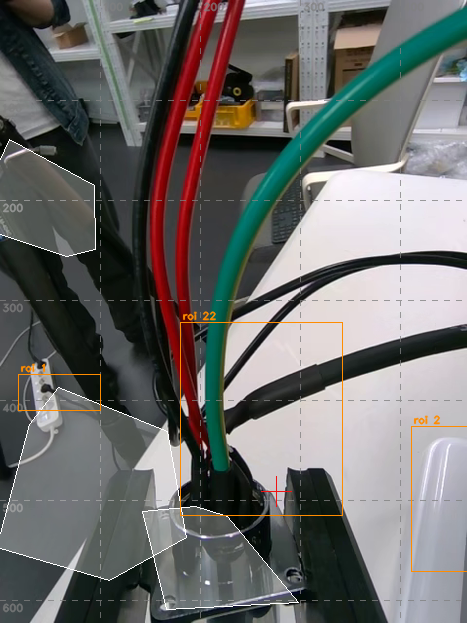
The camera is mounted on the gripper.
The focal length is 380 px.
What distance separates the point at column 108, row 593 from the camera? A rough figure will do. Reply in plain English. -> From the viewpoint of this photo, the point at column 108, row 593 is 7 cm away.
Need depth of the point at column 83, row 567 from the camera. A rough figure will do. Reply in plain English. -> The point at column 83, row 567 lies at roughly 7 cm from the camera.
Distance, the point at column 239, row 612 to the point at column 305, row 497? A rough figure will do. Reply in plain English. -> The point at column 239, row 612 and the point at column 305, row 497 are 3 cm apart.
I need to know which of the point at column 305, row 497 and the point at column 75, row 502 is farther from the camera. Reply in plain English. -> From the camera's viewpoint, the farther of the point at column 305, row 497 and the point at column 75, row 502 is the point at column 75, row 502.
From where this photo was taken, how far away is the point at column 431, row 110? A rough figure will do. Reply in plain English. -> The camera's distance to the point at column 431, row 110 comes out to 196 cm.
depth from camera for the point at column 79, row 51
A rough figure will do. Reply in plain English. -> By my estimate, the point at column 79, row 51 is 258 cm from the camera.
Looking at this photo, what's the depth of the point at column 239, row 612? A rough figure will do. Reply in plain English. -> In this image, the depth of the point at column 239, row 612 is roughly 8 cm.
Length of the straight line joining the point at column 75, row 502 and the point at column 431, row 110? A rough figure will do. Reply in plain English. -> The vector from the point at column 75, row 502 to the point at column 431, row 110 has a length of 231 cm.
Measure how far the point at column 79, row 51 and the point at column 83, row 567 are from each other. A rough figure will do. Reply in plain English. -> Between the point at column 79, row 51 and the point at column 83, row 567, the distance is 325 cm.
